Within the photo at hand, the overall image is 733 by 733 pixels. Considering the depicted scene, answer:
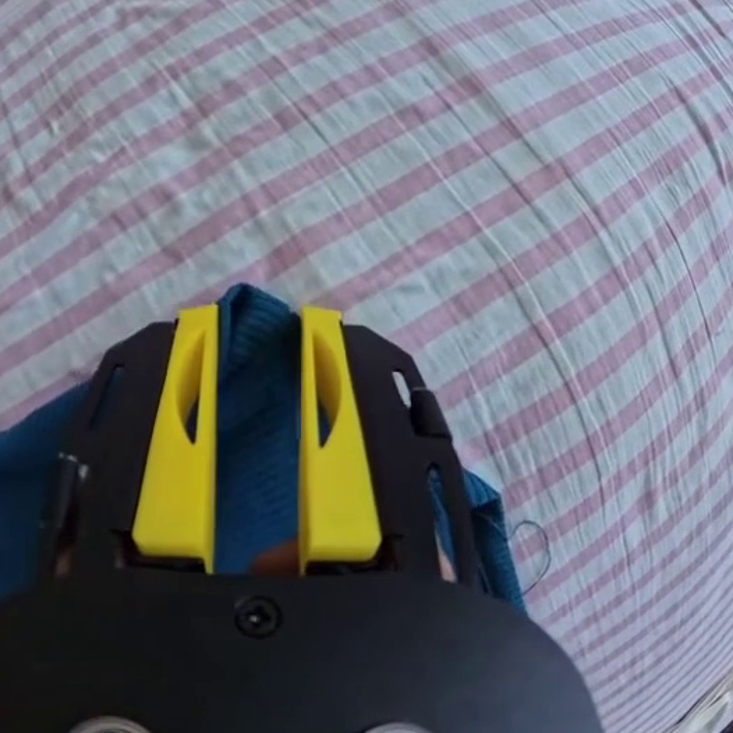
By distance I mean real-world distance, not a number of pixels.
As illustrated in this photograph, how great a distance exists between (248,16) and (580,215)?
34.2 centimetres

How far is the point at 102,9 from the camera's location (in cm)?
22.4

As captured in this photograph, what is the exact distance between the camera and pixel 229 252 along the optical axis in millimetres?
275

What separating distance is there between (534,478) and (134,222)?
1.255 feet

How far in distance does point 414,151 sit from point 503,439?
23.3cm

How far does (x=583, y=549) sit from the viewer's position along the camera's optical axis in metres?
0.320

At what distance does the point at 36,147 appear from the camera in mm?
233

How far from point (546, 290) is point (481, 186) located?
0.097 m

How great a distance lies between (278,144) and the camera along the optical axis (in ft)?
0.891

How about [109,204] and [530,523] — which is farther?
[530,523]

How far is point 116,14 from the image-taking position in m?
0.228

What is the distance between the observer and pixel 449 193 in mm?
290

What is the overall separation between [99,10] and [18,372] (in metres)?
0.382

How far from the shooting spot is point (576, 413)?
0.306 m

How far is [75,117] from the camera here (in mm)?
237

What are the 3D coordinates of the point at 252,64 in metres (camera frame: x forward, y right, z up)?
(0.260, -0.083, 0.256)

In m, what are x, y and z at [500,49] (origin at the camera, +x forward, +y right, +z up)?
(0.286, 0.145, 0.281)

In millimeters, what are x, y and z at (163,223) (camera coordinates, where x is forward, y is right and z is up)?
(264, -156, 112)

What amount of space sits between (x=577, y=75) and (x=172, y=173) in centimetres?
39.5
